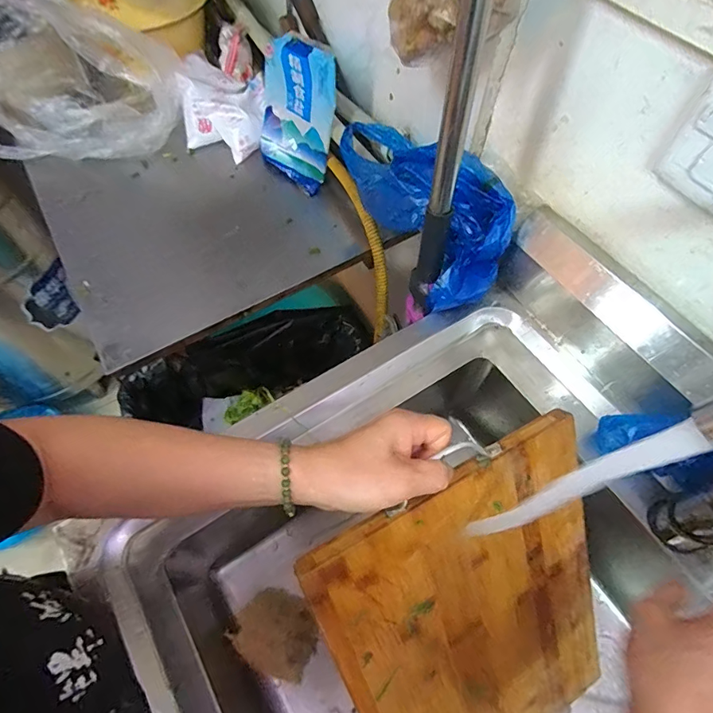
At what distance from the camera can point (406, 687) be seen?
1.214 ft

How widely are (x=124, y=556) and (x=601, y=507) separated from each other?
52.7 centimetres

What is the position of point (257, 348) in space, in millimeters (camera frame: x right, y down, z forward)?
(-153, -13, 688)

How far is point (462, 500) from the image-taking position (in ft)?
1.121

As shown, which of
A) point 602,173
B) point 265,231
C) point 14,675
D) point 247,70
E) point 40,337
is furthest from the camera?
point 40,337

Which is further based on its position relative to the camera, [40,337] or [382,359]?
[40,337]

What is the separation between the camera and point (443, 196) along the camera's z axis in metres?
0.451

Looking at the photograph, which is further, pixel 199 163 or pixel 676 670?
pixel 199 163

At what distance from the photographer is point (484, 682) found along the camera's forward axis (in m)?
0.419

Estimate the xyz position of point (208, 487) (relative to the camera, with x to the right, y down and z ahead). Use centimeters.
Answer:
(-10.1, 8.9, 30.4)

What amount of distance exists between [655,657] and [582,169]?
1.382 feet

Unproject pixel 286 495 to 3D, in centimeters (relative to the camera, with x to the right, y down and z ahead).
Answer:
(-4.8, 9.4, 30.3)

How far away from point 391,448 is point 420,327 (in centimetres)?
24.3

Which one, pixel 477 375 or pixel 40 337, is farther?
pixel 40 337

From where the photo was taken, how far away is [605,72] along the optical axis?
390 millimetres

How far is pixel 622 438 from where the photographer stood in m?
0.440

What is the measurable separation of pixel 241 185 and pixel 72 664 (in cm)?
63.6

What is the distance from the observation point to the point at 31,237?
91.9 centimetres

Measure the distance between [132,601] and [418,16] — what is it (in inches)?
22.99

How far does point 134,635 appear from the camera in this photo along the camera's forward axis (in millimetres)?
384

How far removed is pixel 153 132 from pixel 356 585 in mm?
679

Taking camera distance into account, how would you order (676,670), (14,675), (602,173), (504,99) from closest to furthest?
(14,675) → (676,670) → (602,173) → (504,99)

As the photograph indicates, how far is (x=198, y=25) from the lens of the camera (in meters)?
0.693
